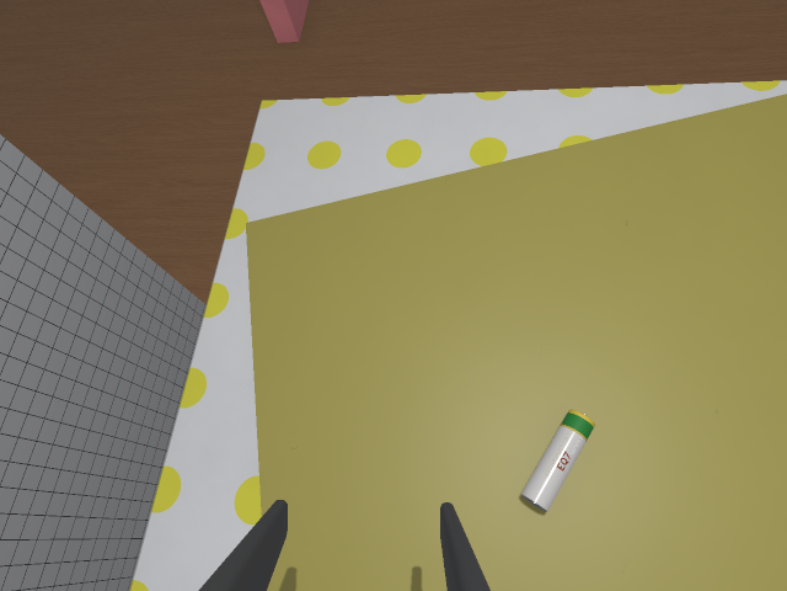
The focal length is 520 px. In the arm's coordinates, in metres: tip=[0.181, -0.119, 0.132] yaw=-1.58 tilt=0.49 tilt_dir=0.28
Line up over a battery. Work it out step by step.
Battery: at (558, 459)
Going straight down, the gripper lands at: (412, 525)
Gap right in the picture ≈ 0.075 m
Gap up in the picture ≈ 0.031 m
Picture right, in the arm's axes = (cos(yaw), sin(yaw)) = (cos(-1.58), sin(-1.58)) = (-0.009, -1.000)
Picture up, in the arm's axes = (-sin(yaw), cos(yaw)) = (1.000, -0.009)
Move = gap right × picture right + gap up × picture up = 0.075 × (-0.009, -1.000) + 0.031 × (1.000, -0.009) = (0.030, -0.075) m
New position = tip + move = (0.181, -0.119) + (0.030, -0.075) = (0.211, -0.194) m
Length of the move = √(0.030² + (-0.075)²) = 0.081 m
Lined up to begin with (within 0.02 m)? 0.081 ≥ 0.02, so no
